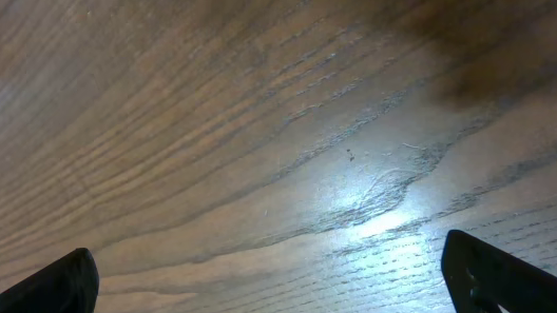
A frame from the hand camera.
For my depth test, please say which of pixel <194, 31> and pixel <554, 280> is the farther object. Reply in plain English. -> In this photo, of pixel <194, 31> and pixel <554, 280>, the more distant one is pixel <194, 31>.
So how far away from us is pixel <313, 186> in this picture? Reply in plain English. -> In this image, the depth of pixel <313, 186> is roughly 15.8 centimeters.
does pixel <344, 16> sit further than 30 centimeters away from the lens
(yes/no) -> No.
Between pixel <95, 91> and pixel <510, 203>, what's closest to the camera? Reply in plain English. -> For pixel <95, 91> versus pixel <510, 203>, closer to the camera is pixel <510, 203>.
what is distance of pixel <500, 258> to the camera
Reply in plain English. -> Pixel <500, 258> appears at a camera distance of 7.9 centimeters.
